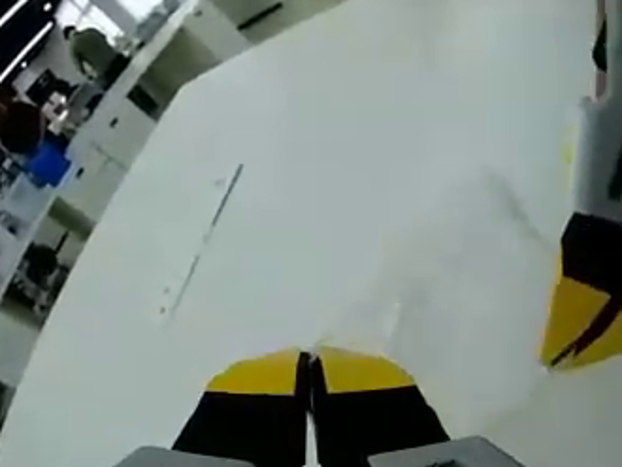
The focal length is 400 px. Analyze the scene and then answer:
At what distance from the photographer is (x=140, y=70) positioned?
2.91 metres

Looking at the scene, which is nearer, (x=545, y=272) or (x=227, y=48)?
(x=545, y=272)

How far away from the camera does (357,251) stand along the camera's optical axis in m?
0.40

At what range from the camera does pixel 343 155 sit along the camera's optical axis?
494mm

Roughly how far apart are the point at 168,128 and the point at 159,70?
3.00m

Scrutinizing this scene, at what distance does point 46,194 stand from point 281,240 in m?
2.62

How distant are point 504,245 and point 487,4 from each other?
37.8 centimetres

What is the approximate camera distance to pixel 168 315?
21.73 inches

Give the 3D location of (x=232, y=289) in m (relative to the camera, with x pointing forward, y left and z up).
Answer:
(0.492, 0.096, -0.071)

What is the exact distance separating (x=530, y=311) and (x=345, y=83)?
44.8cm

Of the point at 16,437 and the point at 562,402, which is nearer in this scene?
the point at 562,402

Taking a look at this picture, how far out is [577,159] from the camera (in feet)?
0.32

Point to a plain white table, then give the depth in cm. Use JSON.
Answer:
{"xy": [308, 164], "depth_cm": 53.1}

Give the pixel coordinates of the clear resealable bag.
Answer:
[440,230]

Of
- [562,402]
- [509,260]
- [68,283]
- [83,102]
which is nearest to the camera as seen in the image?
[562,402]

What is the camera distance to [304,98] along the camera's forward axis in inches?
25.13

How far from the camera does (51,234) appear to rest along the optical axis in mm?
3911

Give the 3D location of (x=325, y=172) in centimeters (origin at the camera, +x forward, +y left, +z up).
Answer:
(50.0, -1.8, 7.7)

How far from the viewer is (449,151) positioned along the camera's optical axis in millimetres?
386
